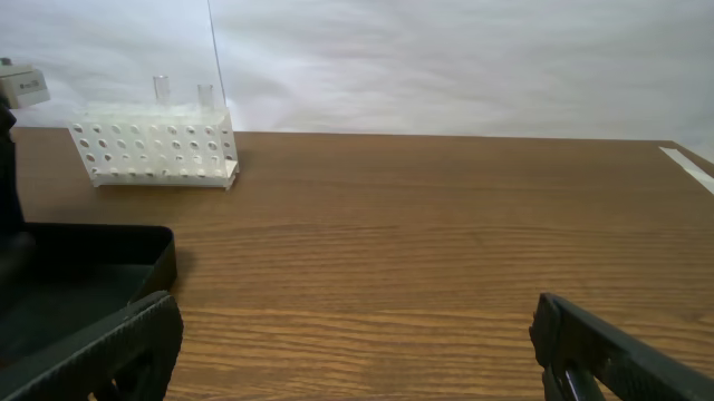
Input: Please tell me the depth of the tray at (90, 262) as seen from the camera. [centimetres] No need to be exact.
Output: 34 cm
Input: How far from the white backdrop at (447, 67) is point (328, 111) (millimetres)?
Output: 201 mm
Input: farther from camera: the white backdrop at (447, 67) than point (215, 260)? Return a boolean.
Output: true
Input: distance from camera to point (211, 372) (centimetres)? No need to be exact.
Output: 26 cm
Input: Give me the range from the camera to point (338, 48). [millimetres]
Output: 546 mm
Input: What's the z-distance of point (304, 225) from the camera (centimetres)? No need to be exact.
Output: 41 cm
